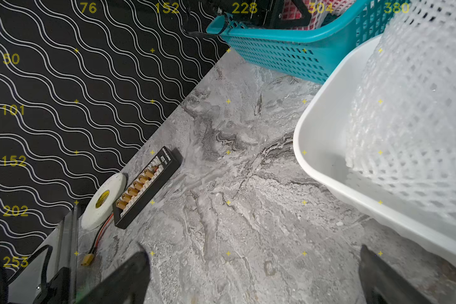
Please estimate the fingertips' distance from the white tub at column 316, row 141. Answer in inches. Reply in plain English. Around 5.0 inches to the white tub at column 316, row 141.
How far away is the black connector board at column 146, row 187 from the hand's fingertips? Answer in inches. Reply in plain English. I'd put it at 13.2 inches.
